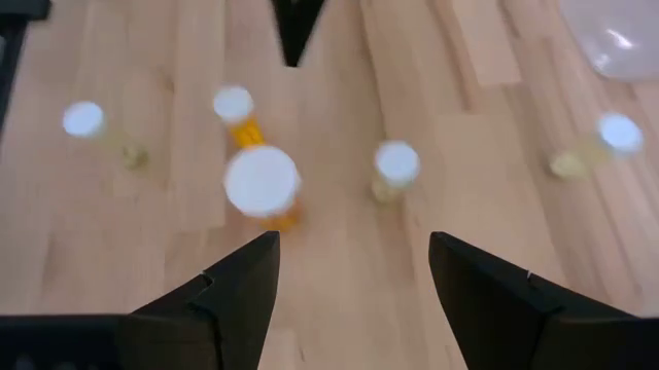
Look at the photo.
Query: Two claims: the white cap seen at x=262, y=178 is to the left of the bottle seen at x=612, y=143, or the white cap seen at x=262, y=178 is to the right of the bottle seen at x=612, y=143, from the camera's view. Which direction appears in the true claim: right or left?
[a] right
[b] left
Result: [b] left
Query: Rotating the image by a half turn, which half holds the bottle seen at x=612, y=143, right or left?
[a] left
[b] right
Result: [a] left
